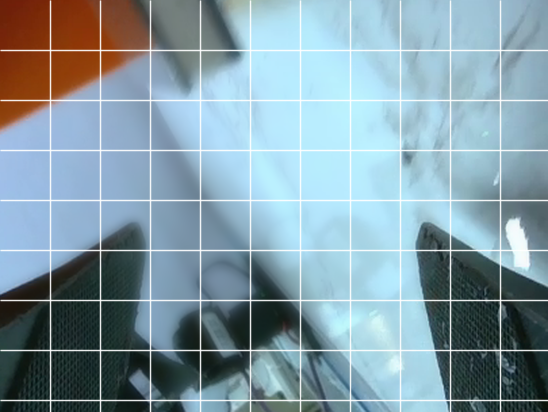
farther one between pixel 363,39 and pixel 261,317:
pixel 261,317
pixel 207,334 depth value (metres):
0.652
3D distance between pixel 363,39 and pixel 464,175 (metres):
0.047
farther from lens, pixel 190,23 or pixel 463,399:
pixel 190,23
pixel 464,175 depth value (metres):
0.139
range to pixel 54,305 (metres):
0.093
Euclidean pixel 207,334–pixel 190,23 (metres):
0.556
